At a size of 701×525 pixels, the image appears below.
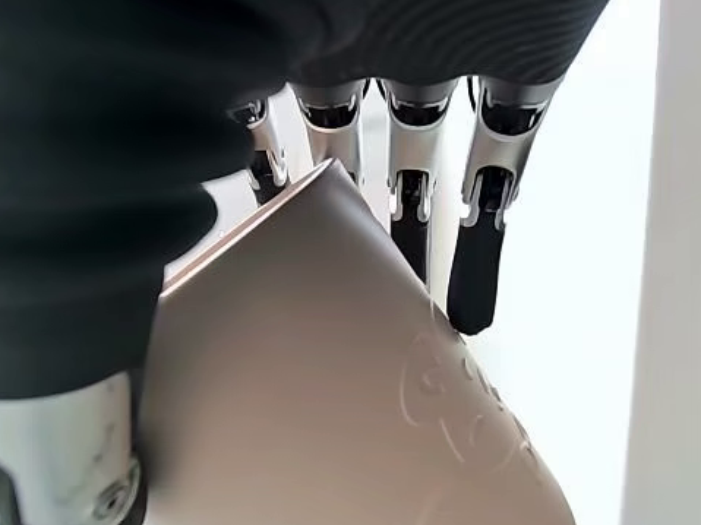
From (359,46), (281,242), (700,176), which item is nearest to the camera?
(359,46)

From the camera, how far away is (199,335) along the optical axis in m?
0.097

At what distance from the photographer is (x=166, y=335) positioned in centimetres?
9.5

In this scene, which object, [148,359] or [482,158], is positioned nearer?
[148,359]

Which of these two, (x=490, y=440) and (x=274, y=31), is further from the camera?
(x=490, y=440)

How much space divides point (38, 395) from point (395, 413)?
7.5cm

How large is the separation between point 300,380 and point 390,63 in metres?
0.068

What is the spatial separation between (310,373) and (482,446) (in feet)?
0.183

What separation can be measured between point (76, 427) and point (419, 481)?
0.265 ft

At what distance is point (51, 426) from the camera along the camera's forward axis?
0.216 ft

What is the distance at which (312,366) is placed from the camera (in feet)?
0.343

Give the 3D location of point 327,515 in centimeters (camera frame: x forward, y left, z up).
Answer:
(10.8, 0.6, -6.0)

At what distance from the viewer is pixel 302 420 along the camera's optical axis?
0.104 meters

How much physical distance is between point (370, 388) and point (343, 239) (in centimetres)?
3.6

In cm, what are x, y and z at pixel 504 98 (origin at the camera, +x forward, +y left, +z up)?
(10.8, -3.6, 3.8)

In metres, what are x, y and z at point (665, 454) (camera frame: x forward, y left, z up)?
(0.204, -0.145, -0.088)

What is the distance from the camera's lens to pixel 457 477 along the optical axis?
12.1 centimetres

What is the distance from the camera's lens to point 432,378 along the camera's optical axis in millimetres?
118

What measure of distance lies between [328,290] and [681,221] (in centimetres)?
17.5

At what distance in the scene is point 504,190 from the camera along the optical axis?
0.416 ft

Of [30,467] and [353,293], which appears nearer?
[30,467]

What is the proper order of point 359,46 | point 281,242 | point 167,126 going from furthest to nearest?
1. point 281,242
2. point 359,46
3. point 167,126

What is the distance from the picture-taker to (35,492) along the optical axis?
0.070 m
